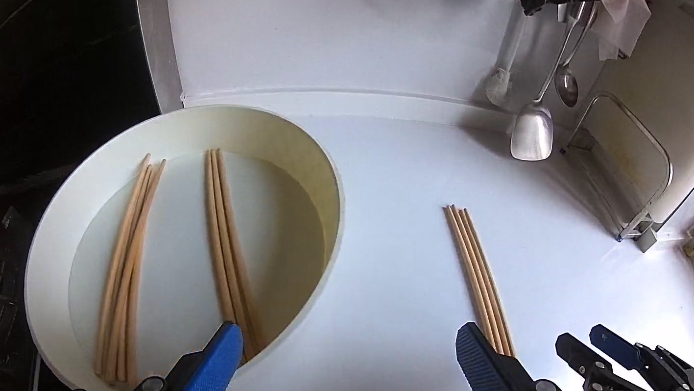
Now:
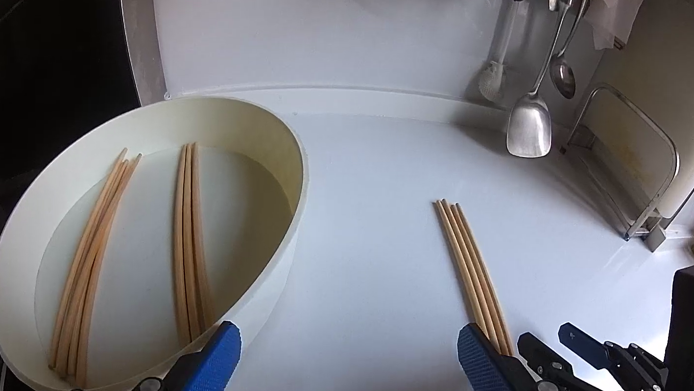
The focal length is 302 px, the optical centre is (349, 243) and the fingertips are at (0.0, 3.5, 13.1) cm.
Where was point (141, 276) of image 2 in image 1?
[182, 282]
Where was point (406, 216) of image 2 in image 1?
[419, 220]
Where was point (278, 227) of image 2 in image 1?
[310, 234]
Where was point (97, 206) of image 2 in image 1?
[128, 211]
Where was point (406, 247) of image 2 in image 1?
[420, 251]
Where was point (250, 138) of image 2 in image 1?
[275, 146]
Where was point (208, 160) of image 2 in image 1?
[234, 166]
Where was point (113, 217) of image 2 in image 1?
[146, 222]
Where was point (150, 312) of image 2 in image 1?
[197, 317]
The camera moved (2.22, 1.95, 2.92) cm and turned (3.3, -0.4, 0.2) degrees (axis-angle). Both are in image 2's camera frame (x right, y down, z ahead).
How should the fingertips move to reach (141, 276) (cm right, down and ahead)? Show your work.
In image 1: (182, 282)
Lens distortion: too large to triangulate
Estimated depth: about 18.6 cm
Right of the camera: about -15.6 cm
Down from the camera: about 2.5 cm
Offset = (right, down, depth) - fingertips = (-15.6, 2.5, 18.6) - (0.0, 3.5, 13.1) = (-15.6, -1.0, 5.5) cm
Between the fingers? no
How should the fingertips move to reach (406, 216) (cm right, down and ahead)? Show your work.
In image 1: (419, 220)
Lens distortion: small
Corrected for the turn = (419, 220) rotated by (-3.3, 0.4, -0.2) degrees = (421, 237)
Disparity in y = 237 - 216 = 21 px
Pixels from centre = 237 - 243 = -6 px
Depth = (focal length * move down - pixels from centre * move ahead) / disparity = (302 * 1.95 - (-6) * 2.92) / 21 = (588.9 - (-17.52)) / 21 = 606.42 / 21 = 28.9 cm
Right of the camera = (x - centre x) * depth / focal length = (406 - 349) * 28.9 / 302 = 5.5 cm
Down from the camera = (y - centre y) * depth / focal length = (216 - 243) * 28.9 / 302 = -2.6 cm
Offset = (right, down, depth) - fingertips = (5.5, -2.6, 28.9) - (0.0, 3.5, 13.1) = (5.5, -6.1, 15.8) cm
Between the fingers? no
